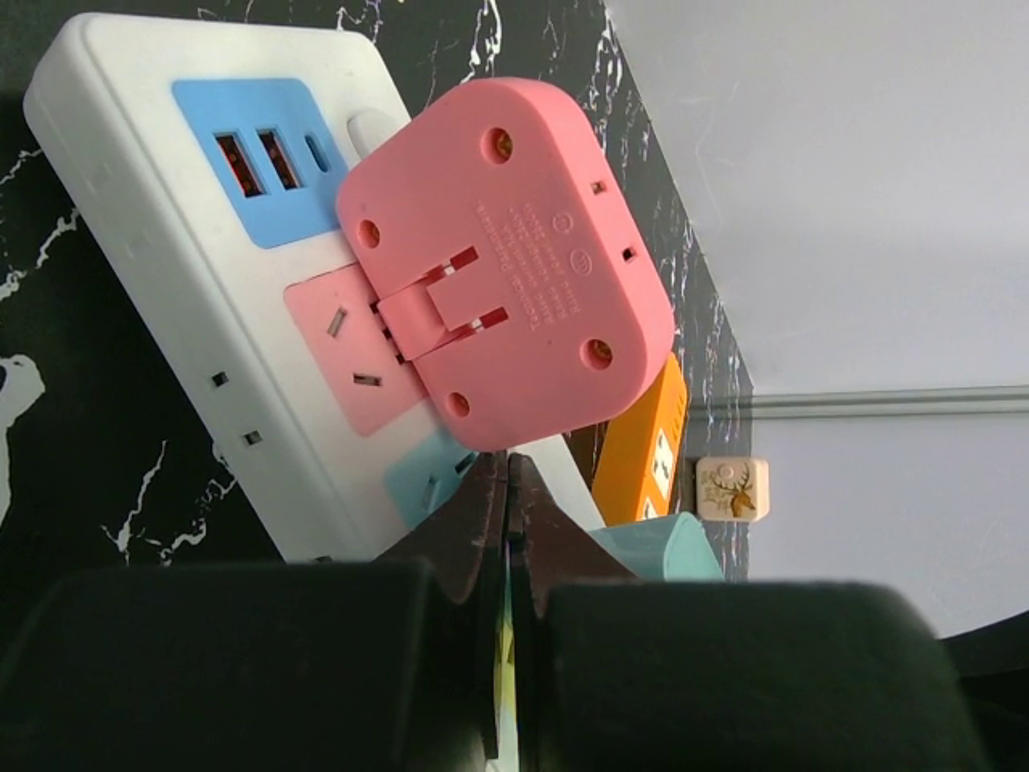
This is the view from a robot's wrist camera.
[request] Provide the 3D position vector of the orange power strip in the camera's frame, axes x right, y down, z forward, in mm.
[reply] 67, 49, 357
